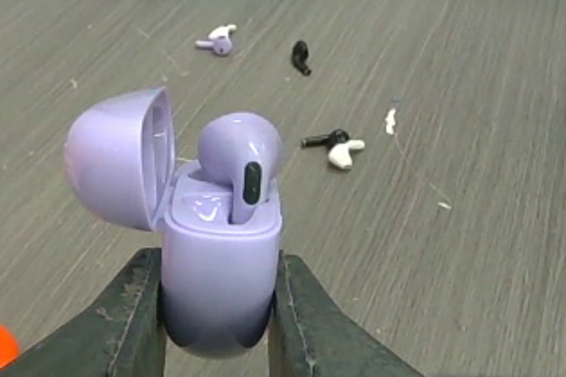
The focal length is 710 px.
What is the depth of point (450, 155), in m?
0.48
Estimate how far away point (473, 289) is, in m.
0.39
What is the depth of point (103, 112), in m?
0.12
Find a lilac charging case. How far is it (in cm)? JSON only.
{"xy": [218, 264], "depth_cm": 11.2}
